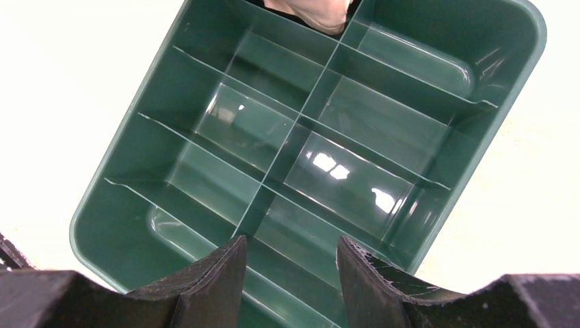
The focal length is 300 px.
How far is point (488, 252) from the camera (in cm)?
25.2
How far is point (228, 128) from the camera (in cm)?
30.2
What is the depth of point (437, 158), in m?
0.251
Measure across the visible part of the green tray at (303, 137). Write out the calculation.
Physical size: about 23.4 cm
Opposite edges: (154, 58), (449, 211)
Size in pixels = sqrt((449 - 154)^2 + (211 - 58)^2) = 332 px
